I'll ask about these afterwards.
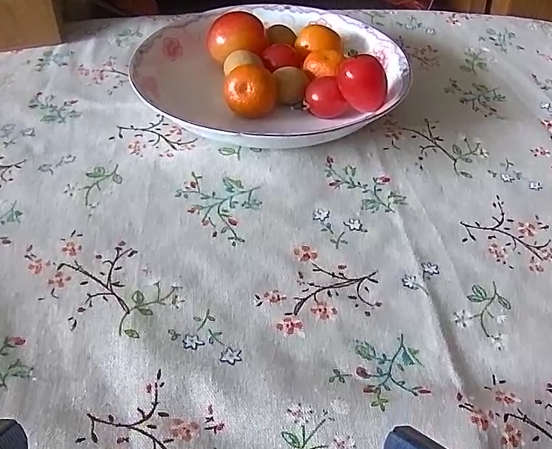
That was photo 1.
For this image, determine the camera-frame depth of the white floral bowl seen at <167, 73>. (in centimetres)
About 37.6 centimetres from the camera.
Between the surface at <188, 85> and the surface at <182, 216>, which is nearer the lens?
The surface at <182, 216>.
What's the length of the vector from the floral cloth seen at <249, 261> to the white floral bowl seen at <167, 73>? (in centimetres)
I'd say 16.8 centimetres.
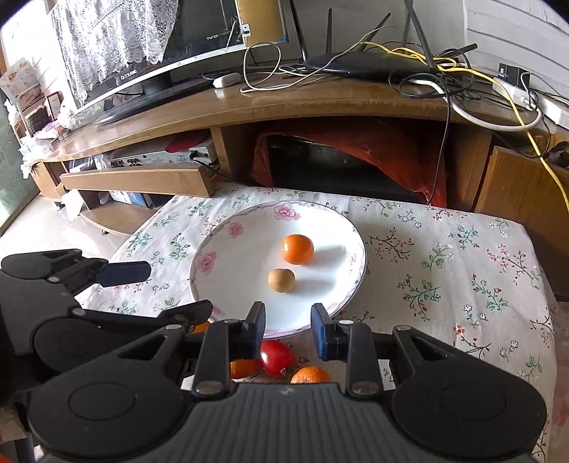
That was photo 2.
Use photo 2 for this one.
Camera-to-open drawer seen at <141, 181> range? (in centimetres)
Depth: 46.0 centimetres.
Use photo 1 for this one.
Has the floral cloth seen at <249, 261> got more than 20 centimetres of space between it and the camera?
Yes
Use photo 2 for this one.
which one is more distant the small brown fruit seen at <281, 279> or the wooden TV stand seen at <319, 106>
The wooden TV stand is further.
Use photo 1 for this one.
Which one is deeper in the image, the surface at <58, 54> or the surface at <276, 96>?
The surface at <58, 54>, I'd say.
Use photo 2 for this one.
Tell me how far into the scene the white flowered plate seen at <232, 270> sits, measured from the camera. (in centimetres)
I'd say 29.4 centimetres.
